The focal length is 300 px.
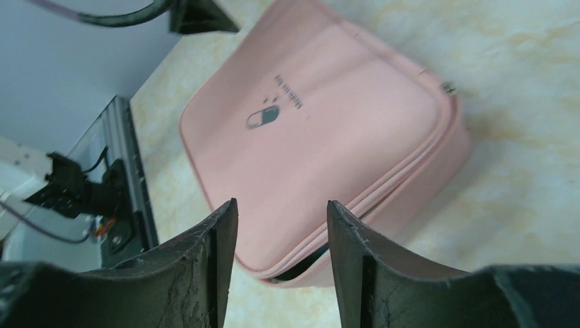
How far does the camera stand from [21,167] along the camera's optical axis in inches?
16.70

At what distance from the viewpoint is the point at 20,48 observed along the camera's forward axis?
0.586m

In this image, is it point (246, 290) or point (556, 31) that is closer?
point (556, 31)

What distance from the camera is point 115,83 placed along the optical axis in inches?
28.25

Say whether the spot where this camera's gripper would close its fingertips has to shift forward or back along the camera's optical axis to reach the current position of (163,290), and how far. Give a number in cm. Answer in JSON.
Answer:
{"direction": "back", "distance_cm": 9.3}

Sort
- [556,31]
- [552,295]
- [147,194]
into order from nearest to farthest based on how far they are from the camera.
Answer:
[552,295] → [556,31] → [147,194]

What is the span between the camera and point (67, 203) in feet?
1.606

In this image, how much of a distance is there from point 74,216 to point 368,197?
0.535 m

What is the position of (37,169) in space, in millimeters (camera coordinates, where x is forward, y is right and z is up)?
(443, -383, -5)

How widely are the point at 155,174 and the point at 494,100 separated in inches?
20.72

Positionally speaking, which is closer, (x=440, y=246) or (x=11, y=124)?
(x=440, y=246)

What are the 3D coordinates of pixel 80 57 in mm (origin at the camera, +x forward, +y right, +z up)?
(645, -464, 239)

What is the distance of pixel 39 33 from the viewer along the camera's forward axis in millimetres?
582

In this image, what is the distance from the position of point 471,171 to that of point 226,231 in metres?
0.244

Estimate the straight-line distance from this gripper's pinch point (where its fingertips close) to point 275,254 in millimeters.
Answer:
101

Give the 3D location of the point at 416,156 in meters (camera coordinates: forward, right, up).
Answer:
(0.204, 0.087, 0.006)

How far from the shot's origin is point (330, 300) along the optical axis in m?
0.305

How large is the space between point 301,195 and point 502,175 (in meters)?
0.176

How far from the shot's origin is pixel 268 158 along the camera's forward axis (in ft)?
0.876

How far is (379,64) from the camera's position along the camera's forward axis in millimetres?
239

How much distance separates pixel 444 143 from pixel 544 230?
4.56 inches

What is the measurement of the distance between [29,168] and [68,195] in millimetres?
70

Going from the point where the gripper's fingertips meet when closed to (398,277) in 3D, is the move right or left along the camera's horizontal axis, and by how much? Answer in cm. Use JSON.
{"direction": "right", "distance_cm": 2.5}

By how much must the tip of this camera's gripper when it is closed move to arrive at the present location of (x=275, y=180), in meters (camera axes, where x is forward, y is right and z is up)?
(0.107, -0.008, 0.008)

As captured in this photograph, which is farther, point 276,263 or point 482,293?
point 276,263

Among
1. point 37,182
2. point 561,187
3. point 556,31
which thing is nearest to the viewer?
point 561,187

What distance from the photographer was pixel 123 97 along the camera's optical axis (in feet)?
2.469
